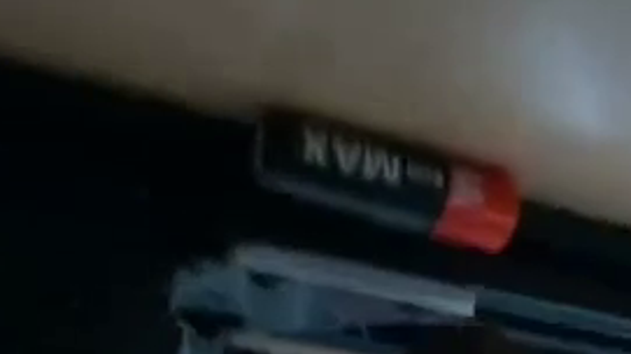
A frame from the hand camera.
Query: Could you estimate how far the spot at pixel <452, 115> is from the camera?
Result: 119 mm
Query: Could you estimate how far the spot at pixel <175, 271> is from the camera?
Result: 142 mm
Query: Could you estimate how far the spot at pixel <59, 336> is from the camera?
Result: 118 mm
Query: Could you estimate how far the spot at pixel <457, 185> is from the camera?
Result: 133 mm
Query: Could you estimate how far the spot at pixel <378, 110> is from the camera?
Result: 122 mm
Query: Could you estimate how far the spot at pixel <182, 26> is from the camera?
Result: 107 mm
